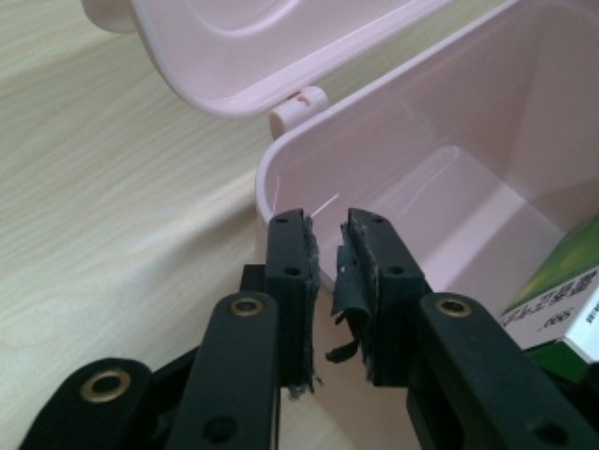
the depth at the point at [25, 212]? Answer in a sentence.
The point at [25, 212] is at a depth of 0.234 m.

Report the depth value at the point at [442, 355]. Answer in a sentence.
The picture puts the point at [442, 355] at a depth of 0.062 m.

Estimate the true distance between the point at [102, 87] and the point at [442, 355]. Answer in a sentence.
A straight line from the point at [102, 87] to the point at [442, 355] would be 0.303 m long.

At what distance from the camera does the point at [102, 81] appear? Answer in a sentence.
The estimated depth of the point at [102, 81] from the camera is 0.290 m.

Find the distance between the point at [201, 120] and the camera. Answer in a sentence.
The range from the camera to the point at [201, 120] is 0.287 m.

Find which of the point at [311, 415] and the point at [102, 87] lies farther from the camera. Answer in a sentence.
Between the point at [311, 415] and the point at [102, 87], the object deeper in the scene is the point at [102, 87].

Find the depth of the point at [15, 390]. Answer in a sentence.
In camera coordinates, the point at [15, 390] has a depth of 0.192 m.

